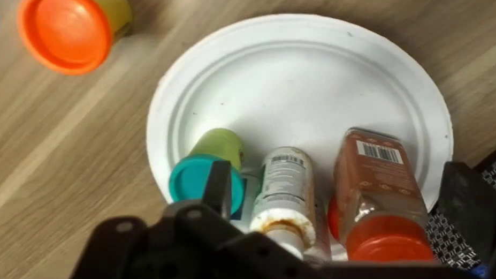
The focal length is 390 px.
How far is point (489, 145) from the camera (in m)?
0.285
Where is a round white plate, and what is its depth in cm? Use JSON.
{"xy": [294, 77], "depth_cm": 27.4}
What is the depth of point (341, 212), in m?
0.240
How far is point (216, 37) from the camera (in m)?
0.248
